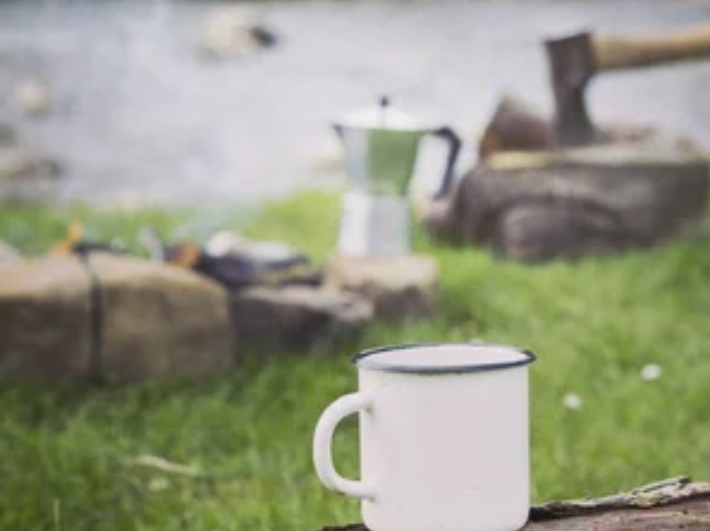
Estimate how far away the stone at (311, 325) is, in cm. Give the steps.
Endpoints: (233, 321), (372, 307)
Real size ≈ 27.8 cm
Apparent size = √((372 − 233)² + (321 − 307)²) = 140 px
Focal length ≈ 1550 px
Distance = focal length × real size ÷ apparent size = 1550 × 27.8 ÷ 140 = 307.8 cm
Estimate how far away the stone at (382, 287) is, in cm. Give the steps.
Endpoints: (324, 280), (438, 278)
Real size ≈ 24.0 cm
Apparent size = √((438 − 324)² + (280 − 278)²) = 114 px
Distance = focal length × real size ÷ apparent size = 1550 × 24.0 ÷ 114 = 326.3 cm
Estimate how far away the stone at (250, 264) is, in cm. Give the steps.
Endpoints: (199, 254), (321, 277)
Real size ≈ 26.2 cm
Apparent size = √((321 − 199)² + (277 − 254)²) = 124 px
Distance = focal length × real size ÷ apparent size = 1550 × 26.2 ÷ 124 = 327.5 cm
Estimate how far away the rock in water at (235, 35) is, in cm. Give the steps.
Endpoints: (198, 43), (281, 38)
Real size ≈ 25.7 cm
Apparent size = √((281 − 198)² + (43 − 38)²) = 83 px
Distance = focal length × real size ÷ apparent size = 1550 × 25.7 ÷ 83 = 479.9 cm
